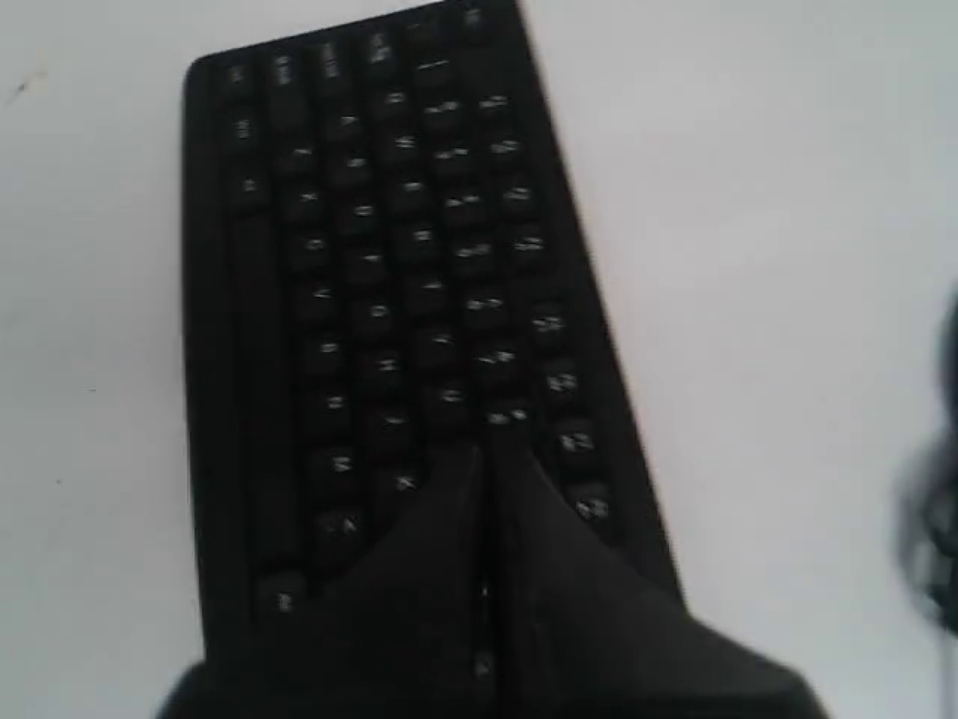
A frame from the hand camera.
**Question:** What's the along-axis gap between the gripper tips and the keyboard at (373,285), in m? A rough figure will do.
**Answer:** 0.14 metres.

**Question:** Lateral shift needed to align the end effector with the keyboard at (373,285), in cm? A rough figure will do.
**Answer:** 4 centimetres left.

